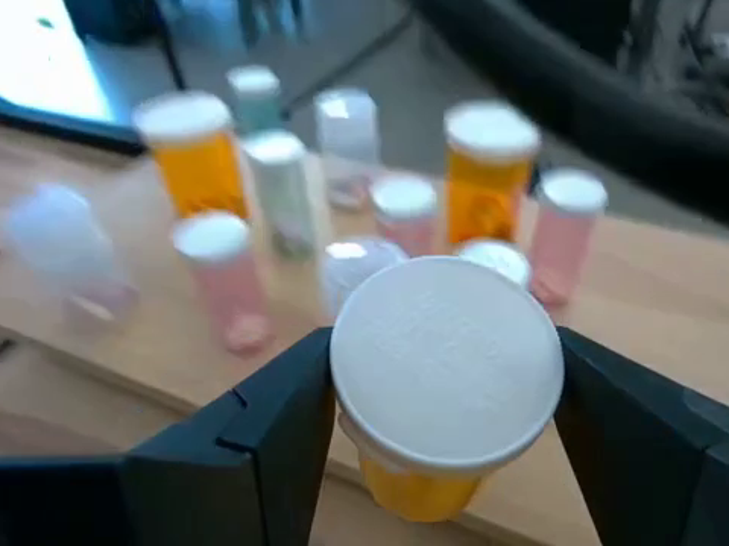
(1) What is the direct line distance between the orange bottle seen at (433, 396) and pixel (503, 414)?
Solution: roughly 0.012 meters
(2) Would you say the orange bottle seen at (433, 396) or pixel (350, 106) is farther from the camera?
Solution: pixel (350, 106)
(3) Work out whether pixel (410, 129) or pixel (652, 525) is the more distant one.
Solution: pixel (410, 129)
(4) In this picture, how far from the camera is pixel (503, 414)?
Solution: roughly 0.083 meters
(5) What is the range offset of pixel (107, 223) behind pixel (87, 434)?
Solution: roughly 0.052 meters
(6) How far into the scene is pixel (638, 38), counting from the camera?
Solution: roughly 2.377 meters
